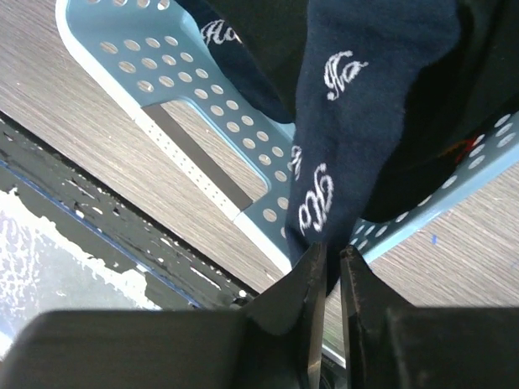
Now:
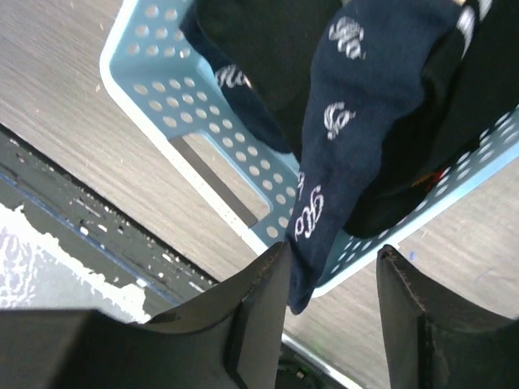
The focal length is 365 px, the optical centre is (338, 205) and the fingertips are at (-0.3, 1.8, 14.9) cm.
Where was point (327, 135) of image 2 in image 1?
[328, 95]
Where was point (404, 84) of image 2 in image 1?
[432, 18]
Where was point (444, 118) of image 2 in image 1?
[482, 66]
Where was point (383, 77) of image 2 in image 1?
[404, 11]
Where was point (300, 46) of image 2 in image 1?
out of view
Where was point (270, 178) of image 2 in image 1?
[269, 151]
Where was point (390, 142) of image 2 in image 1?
[415, 97]
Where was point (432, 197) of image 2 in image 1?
[464, 171]
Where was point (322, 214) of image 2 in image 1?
[334, 200]
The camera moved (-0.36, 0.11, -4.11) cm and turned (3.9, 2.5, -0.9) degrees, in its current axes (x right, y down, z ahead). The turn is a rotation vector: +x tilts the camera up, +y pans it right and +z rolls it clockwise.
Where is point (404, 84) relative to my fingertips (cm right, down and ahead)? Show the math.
In image 1: (432, 18)
Lens distortion: small
Without the rotation = (432, 18) rotated by (-3.9, -2.5, 0.9) degrees = (415, 51)
Parallax in y = 51 - 84 = -33 px
Pixels from centre = 51 - 205 = -154 px
Depth = (focal length * move down - pixels from centre * move ahead) / parallax = (365 * 0.11 - (-154) * (-4.11)) / (-33) = (40.15 - 632.94) / (-33) = -592.79 / (-33) = 18.0 cm
Right of the camera = (x - centre x) * depth / focal length = (404 - 338) * 18.0 / 365 = 3.3 cm
Down from the camera = (y - centre y) * depth / focal length = (84 - 205) * 18.0 / 365 = -6.0 cm
Offset = (right, down, depth) - fingertips = (3.3, -6.0, 18.0) - (-0.3, 1.8, 14.9) = (3.6, -7.8, 3.1) cm
If I closed now, would that point be between the fingertips? no
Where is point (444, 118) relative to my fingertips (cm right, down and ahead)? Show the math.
In image 1: (482, 66)
Lens distortion: small
Without the rotation = (482, 66) rotated by (-3.9, -2.5, 0.9) degrees = (463, 98)
Parallax in y = 98 - 118 = -20 px
Pixels from centre = 98 - 205 = -107 px
Depth = (focal length * move down - pixels from centre * move ahead) / parallax = (365 * 0.11 - (-107) * (-4.11)) / (-20) = (40.15 - 439.77) / (-20) = -399.62 / (-20) = 20.0 cm
Right of the camera = (x - centre x) * depth / focal length = (444 - 338) * 20.0 / 365 = 5.8 cm
Down from the camera = (y - centre y) * depth / focal length = (118 - 205) * 20.0 / 365 = -4.8 cm
Offset = (right, down, depth) - fingertips = (5.8, -4.8, 20.0) - (-0.3, 1.8, 14.9) = (6.1, -6.6, 5.1) cm
If I closed now, would that point be between the fingertips? no
